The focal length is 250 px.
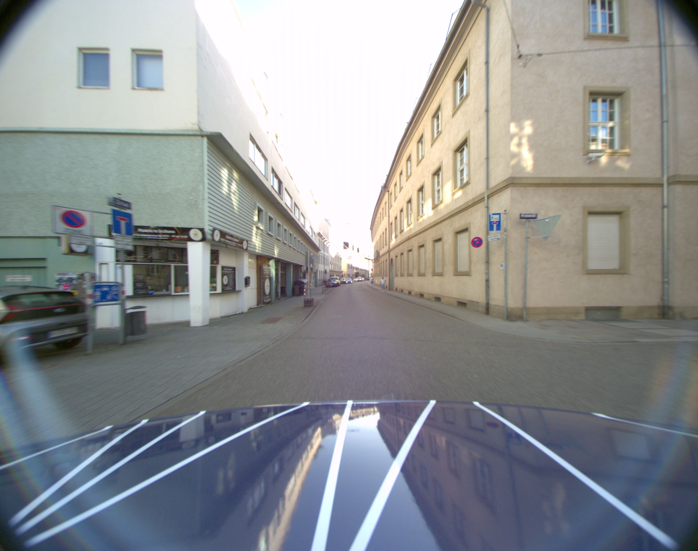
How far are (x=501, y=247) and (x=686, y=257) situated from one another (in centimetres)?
618

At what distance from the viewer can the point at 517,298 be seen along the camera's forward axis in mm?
8473

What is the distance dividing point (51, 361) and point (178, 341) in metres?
2.27

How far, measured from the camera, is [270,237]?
48.8 feet

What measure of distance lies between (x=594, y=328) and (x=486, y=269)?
3703 mm

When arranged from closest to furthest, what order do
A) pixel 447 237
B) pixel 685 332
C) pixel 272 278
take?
pixel 685 332 → pixel 447 237 → pixel 272 278

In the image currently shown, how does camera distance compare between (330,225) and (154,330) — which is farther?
(330,225)

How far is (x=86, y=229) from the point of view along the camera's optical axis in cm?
553

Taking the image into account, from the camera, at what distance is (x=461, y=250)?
1228 centimetres

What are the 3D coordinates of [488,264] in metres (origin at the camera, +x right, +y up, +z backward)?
(5.45, 0.54, -9.69)

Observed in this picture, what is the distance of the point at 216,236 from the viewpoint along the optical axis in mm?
8392

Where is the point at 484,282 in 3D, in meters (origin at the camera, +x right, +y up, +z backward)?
(5.53, -0.18, -10.12)

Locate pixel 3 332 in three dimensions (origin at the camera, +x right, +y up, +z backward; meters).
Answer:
(-6.13, -0.97, -4.34)

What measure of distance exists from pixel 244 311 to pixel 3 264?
745 cm

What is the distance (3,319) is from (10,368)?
1.35m

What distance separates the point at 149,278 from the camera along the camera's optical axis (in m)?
8.86

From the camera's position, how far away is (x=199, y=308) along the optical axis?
8024 millimetres

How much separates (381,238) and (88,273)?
34.6 meters

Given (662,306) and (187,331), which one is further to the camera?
(662,306)

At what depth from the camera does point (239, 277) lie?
1144 centimetres

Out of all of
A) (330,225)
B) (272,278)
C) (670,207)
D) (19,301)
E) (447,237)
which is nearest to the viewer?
(19,301)

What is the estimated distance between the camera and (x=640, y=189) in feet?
28.2

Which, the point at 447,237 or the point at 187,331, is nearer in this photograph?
the point at 187,331
